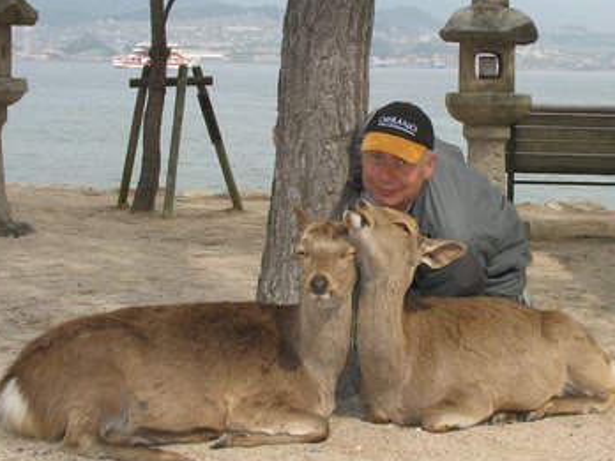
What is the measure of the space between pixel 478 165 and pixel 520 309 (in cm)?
430

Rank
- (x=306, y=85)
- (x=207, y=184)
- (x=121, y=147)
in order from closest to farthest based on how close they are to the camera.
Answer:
1. (x=306, y=85)
2. (x=207, y=184)
3. (x=121, y=147)

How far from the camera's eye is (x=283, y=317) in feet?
15.4

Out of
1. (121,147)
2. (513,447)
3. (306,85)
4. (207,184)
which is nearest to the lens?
(513,447)

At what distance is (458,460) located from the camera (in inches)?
164

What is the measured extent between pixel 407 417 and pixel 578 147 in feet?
20.6

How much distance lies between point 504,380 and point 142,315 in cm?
135

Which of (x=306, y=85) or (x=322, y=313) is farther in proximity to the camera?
(x=306, y=85)

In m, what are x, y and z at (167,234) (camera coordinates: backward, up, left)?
(-10.27, -0.02, 1.14)

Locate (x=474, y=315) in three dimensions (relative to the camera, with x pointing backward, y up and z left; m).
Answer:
(-4.75, -0.33, -0.64)

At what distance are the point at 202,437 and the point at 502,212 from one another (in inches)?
60.7

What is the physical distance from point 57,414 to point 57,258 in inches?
179

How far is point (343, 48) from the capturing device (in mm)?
5581

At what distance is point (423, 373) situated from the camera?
15.0 feet

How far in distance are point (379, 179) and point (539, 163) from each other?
594 cm

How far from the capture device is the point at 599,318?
6.71m

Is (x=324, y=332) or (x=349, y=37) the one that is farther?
(x=349, y=37)

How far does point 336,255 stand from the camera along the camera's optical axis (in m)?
4.30

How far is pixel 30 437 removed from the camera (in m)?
4.47

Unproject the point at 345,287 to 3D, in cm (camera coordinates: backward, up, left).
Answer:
(-435, -20, -13)

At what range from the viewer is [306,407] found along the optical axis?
446 cm

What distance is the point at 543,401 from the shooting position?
4.67 metres
